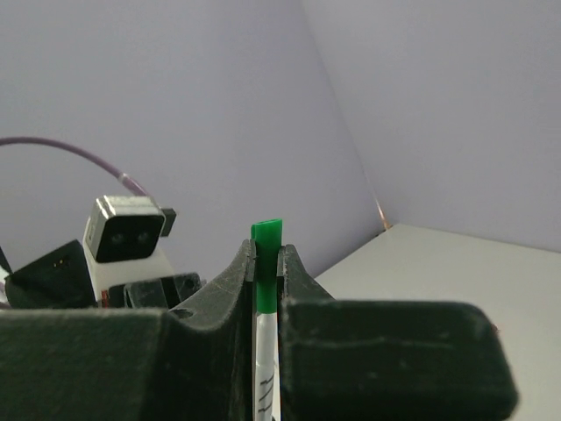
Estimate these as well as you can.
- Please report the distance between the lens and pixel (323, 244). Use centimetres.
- 95.6 centimetres
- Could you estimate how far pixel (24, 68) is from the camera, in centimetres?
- 63.6 centimetres
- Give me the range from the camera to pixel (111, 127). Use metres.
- 0.706 metres
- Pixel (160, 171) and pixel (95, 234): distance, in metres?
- 0.556 metres
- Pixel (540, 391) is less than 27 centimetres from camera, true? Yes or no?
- no
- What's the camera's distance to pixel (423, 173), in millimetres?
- 807 millimetres
